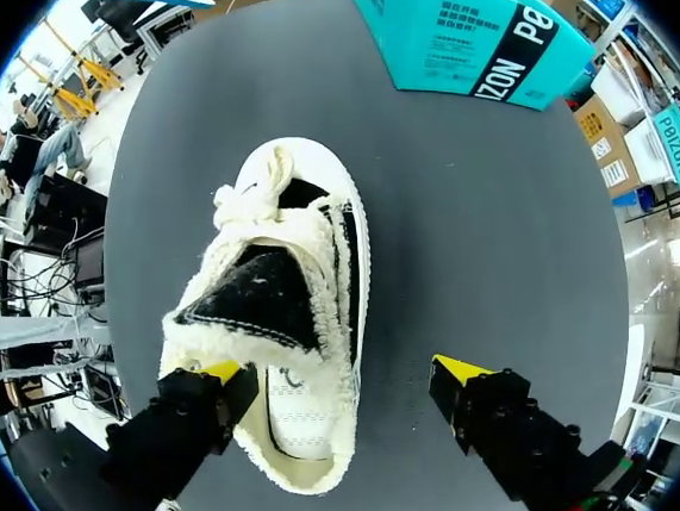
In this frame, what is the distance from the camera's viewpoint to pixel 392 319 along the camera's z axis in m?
0.186

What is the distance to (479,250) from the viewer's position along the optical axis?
0.193 meters

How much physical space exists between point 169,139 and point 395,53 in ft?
0.866

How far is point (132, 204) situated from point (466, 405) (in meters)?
0.327

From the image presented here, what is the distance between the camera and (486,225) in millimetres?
196

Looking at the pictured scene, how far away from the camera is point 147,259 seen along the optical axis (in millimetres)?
196

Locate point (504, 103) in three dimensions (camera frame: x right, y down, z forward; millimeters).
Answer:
(206, -194, 221)

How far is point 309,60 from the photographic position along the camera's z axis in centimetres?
23.1

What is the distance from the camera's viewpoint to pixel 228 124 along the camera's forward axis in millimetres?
217

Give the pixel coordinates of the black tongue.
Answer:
(255, 299)

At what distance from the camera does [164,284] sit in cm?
19.2

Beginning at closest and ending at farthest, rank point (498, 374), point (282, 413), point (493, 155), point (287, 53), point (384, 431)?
point (498, 374), point (282, 413), point (384, 431), point (493, 155), point (287, 53)

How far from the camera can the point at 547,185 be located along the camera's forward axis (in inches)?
8.03

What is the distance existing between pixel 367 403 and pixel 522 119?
0.360 meters

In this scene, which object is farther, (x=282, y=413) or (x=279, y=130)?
(x=279, y=130)

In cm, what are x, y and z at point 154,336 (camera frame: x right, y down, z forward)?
(-18.0, 7.7, 18.4)

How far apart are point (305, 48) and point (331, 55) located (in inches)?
1.59
